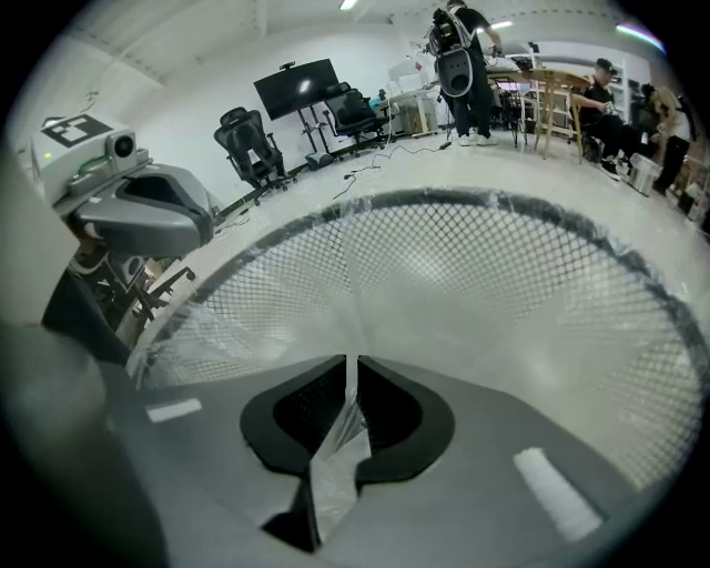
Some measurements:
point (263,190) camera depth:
1.9 m.
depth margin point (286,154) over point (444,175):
1.7 m.
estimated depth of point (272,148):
1.5 m.
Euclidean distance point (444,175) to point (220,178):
3.4 m.
